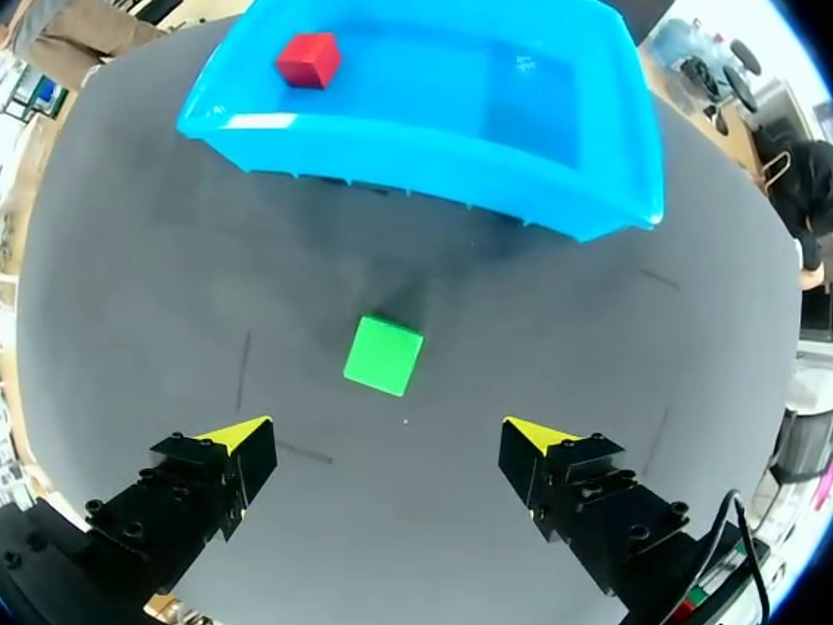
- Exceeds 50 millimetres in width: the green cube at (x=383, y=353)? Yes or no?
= no
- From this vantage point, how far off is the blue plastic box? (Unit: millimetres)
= 161
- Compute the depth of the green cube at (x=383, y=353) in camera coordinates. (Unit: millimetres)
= 142
